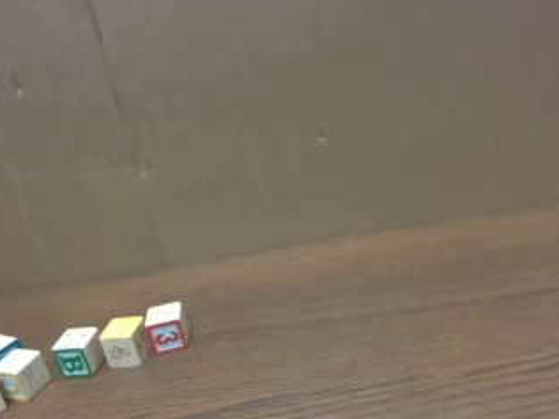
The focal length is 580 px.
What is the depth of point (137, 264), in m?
0.659
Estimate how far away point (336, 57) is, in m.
0.555
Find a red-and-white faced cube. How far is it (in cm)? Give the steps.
Position in the image: (168, 327)
Edge pixels: (162, 306), (172, 351)
Size in the image = √((172 − 162)² + (351 − 306)²) = 46 px
True size ≈ 3.9 cm
Depth = focal length × true size / size in the image = 580 × 3.9 / 46 = 49.2 cm
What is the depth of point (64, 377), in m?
0.486
